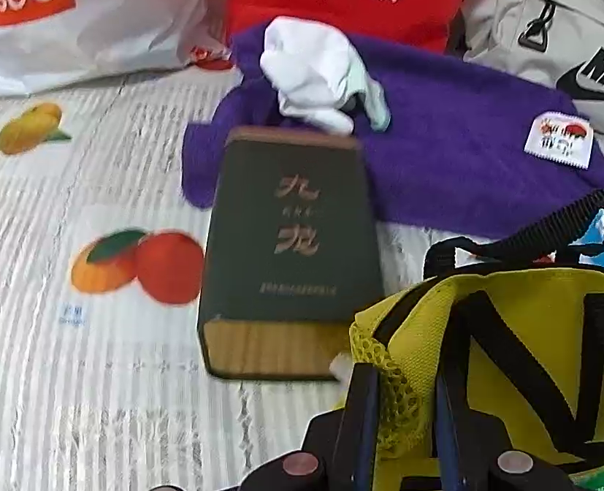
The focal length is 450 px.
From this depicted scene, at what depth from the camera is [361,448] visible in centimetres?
8.2

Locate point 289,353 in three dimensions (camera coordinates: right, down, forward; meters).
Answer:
(-0.006, 0.047, 0.194)

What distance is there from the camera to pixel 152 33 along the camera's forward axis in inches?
13.28

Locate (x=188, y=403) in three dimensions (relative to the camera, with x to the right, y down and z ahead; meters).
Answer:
(-0.058, 0.075, 0.205)

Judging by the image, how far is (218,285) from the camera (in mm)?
179

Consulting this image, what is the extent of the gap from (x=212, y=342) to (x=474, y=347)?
109 mm

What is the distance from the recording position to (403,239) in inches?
11.38

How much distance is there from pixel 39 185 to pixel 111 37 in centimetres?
13.1

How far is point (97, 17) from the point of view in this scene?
11.46 inches

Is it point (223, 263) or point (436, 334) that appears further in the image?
point (223, 263)

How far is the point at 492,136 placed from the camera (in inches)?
15.08

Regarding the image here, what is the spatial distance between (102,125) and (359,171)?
222 mm

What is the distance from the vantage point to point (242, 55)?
12.99 inches

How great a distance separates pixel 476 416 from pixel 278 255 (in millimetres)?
117

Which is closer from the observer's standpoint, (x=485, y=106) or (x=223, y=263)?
(x=223, y=263)

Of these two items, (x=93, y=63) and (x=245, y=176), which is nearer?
(x=245, y=176)

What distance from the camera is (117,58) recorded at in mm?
333

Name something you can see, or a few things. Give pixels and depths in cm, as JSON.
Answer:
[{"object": "small yellow pouch", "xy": [527, 369], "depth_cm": 11.1}, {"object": "dark green box", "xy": [290, 259], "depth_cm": 18.9}]
